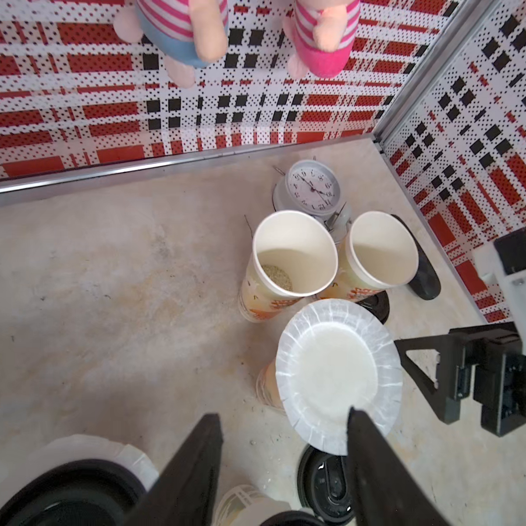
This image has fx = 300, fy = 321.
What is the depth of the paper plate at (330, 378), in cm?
27.4
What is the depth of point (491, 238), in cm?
59.1
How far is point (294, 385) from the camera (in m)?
0.243
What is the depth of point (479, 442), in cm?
46.8
